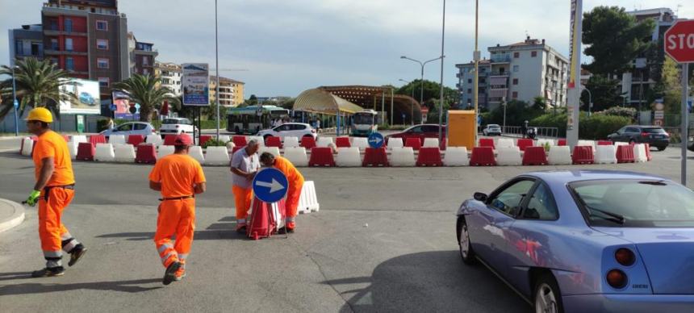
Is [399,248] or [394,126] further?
[394,126]

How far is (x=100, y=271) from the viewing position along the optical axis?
5.64 meters

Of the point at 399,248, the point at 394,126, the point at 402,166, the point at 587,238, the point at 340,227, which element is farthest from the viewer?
the point at 394,126

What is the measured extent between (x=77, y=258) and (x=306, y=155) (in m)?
13.1

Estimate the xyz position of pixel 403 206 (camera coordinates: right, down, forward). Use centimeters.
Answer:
(118, 106, 1038)

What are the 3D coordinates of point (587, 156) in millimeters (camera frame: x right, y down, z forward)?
(9296, -16, 19125)

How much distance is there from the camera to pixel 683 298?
123 inches

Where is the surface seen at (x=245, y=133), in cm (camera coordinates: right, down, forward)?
(-1014, -230, 4944)

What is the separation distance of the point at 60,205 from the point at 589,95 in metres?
73.4

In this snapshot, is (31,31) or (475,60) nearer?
(475,60)

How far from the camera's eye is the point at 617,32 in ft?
238

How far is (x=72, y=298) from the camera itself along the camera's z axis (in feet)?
15.5

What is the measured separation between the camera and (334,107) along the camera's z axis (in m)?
50.4

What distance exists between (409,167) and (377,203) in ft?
25.0

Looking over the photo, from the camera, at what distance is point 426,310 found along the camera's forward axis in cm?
450

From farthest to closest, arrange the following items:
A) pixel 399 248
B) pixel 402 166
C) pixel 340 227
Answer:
1. pixel 402 166
2. pixel 340 227
3. pixel 399 248

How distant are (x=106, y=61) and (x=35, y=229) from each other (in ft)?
235

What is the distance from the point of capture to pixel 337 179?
48.4ft

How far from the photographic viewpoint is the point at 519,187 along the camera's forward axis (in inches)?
200

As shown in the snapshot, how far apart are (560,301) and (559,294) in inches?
1.8

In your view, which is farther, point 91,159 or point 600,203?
point 91,159

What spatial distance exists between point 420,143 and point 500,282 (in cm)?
1990

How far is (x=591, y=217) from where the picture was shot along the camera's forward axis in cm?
379
